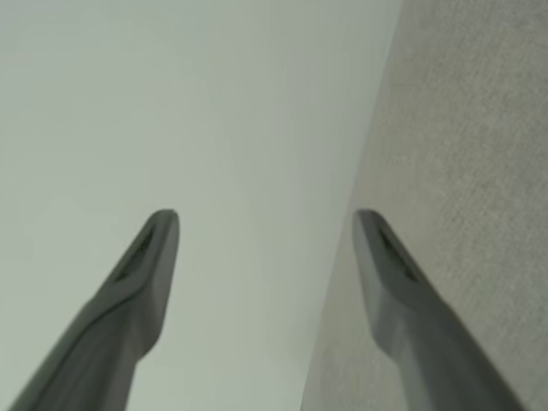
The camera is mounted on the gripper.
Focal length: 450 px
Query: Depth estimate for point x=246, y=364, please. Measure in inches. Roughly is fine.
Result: Estimated at 36 inches.
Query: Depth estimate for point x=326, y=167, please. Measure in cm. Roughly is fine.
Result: Looks like 66 centimetres.
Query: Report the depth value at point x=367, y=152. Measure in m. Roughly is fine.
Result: About 0.43 metres.
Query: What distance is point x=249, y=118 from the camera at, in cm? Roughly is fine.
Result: The camera is 61 centimetres from point x=249, y=118.
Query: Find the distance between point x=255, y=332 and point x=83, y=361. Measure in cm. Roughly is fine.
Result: My estimate is 83 centimetres.
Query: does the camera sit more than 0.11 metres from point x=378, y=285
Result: no
